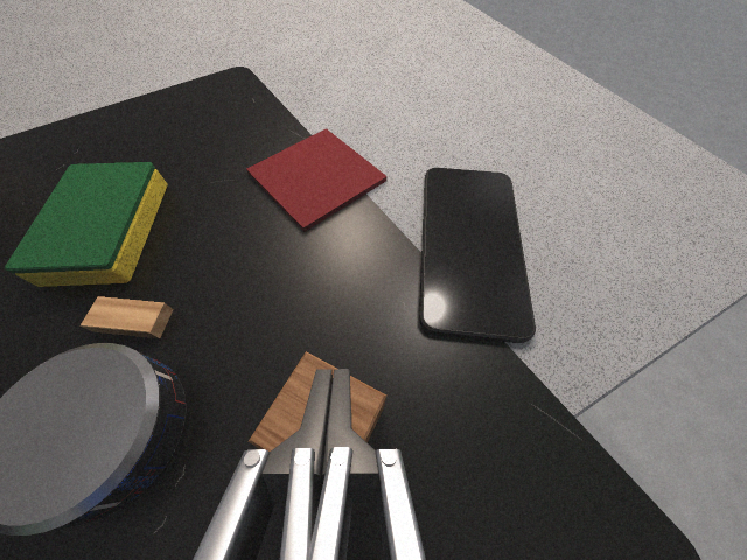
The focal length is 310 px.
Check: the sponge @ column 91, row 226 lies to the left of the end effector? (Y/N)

Y

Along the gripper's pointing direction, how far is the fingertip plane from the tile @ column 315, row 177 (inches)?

7.8 inches forward.

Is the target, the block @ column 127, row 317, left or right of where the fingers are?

left

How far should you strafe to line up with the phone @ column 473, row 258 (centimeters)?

Probably 9.3 centimeters right.

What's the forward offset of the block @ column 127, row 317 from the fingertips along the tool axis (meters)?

The block @ column 127, row 317 is 0.073 meters ahead.

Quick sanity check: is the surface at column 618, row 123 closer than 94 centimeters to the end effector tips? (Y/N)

Y

